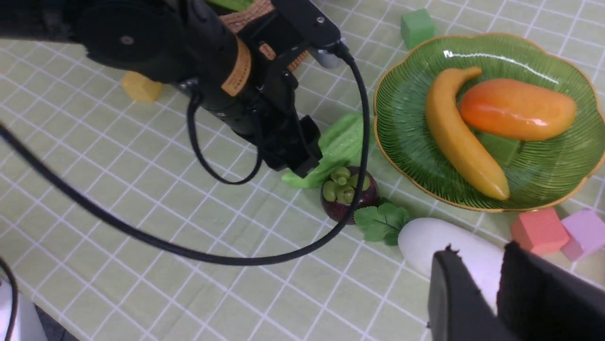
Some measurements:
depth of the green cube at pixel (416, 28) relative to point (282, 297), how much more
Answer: Approx. 0.125m.
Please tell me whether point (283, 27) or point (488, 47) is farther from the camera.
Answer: Point (488, 47).
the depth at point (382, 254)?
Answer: Approx. 0.460m.
